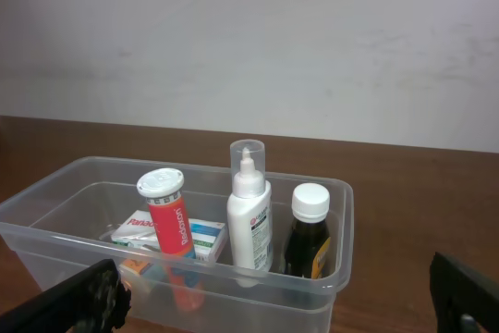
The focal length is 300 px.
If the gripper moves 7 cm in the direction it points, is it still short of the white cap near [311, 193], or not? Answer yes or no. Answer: yes
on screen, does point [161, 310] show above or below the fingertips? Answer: below
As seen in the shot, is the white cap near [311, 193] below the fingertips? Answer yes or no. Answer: no
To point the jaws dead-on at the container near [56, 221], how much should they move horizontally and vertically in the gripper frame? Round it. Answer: left 23 cm; down 12 cm
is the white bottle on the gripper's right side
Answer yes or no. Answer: no
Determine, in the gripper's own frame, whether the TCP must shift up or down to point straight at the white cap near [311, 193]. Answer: down
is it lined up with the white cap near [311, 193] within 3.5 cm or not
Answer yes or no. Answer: no
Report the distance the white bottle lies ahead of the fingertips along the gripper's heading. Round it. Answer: about 16 cm
